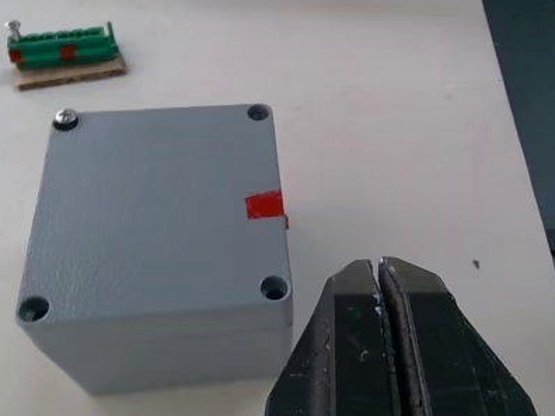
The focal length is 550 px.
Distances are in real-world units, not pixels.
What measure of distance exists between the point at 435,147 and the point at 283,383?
206mm

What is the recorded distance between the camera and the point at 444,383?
0.062 metres

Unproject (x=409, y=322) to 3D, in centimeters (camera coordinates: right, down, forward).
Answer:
(1.8, 1.5, 7.1)

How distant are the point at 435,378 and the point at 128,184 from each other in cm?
12.8

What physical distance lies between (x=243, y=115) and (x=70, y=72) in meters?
0.131

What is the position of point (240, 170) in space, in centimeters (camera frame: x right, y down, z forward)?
(-1.1, -1.2, 17.4)

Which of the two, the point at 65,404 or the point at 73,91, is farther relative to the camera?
the point at 73,91

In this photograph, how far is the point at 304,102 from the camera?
0.884 ft

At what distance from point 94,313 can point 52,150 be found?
60mm

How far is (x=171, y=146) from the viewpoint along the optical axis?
7.07 inches

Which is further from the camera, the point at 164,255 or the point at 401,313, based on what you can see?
the point at 164,255

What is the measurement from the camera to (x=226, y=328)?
0.156 metres

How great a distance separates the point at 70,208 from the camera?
0.544 feet

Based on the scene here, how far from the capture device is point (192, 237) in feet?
0.523

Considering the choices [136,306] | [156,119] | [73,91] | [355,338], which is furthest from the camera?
[73,91]

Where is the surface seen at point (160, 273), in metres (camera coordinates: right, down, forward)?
(-0.031, 0.018, 0.153)

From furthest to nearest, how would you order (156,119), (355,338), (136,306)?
(156,119) > (136,306) > (355,338)

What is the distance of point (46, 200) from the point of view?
167mm

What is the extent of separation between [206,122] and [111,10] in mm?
161

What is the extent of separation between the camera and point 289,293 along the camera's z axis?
14.8 cm

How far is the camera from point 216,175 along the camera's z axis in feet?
0.566

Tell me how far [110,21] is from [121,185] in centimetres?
14.1

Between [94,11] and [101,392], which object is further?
[94,11]
